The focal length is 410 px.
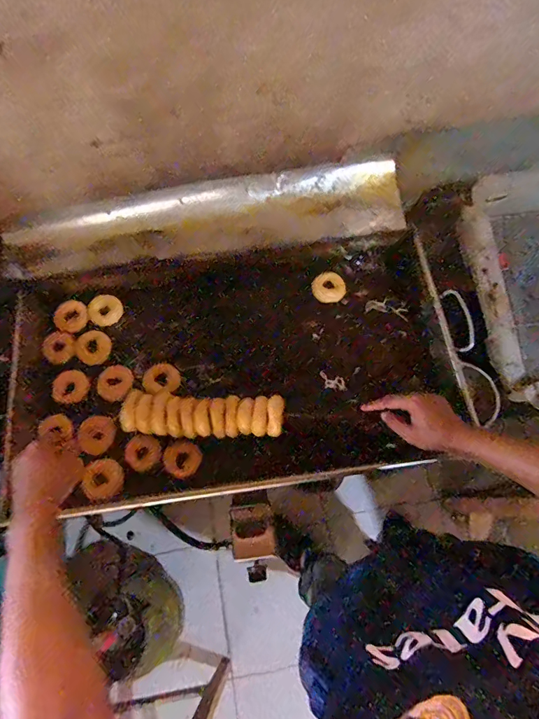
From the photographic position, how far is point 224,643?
4.611 feet

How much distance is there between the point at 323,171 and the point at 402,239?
22.2cm

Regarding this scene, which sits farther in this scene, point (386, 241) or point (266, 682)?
point (266, 682)

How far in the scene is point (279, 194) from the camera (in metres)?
0.862

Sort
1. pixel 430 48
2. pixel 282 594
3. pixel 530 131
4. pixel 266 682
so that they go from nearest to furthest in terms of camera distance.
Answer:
pixel 430 48 < pixel 530 131 < pixel 266 682 < pixel 282 594

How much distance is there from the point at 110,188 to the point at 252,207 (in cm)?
28.9

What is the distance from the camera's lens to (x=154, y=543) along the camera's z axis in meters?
1.564

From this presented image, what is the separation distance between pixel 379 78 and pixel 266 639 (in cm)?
162.4

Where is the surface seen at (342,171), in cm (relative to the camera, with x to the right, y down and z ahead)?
(15.7, -40.1, 85.8)

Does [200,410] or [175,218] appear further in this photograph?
[175,218]

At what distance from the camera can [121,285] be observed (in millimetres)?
912

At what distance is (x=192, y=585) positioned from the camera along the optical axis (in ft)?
5.093

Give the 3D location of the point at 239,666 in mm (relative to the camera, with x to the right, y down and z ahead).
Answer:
(-99, 995, 1362)

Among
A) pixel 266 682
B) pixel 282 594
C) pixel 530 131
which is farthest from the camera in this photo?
pixel 282 594

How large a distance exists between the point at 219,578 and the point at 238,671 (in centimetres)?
28.7

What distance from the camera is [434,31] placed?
62.0 cm

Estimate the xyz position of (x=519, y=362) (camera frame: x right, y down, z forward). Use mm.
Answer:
(482, 5, 789)

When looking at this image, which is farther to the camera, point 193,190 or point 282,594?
point 282,594

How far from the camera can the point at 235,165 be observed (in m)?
0.826

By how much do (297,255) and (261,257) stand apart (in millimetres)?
84

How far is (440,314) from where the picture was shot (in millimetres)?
793

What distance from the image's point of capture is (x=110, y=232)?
2.788 feet

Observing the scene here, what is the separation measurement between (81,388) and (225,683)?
1.071m
